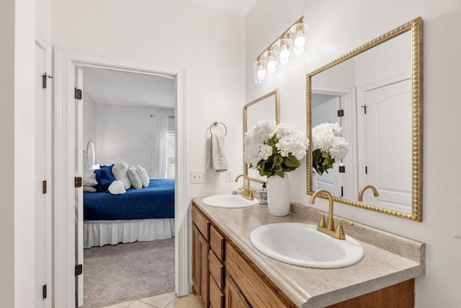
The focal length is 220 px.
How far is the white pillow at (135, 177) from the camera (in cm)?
350.4
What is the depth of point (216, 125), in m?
2.116
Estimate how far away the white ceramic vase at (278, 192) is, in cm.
137.7
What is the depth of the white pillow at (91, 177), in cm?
314.5
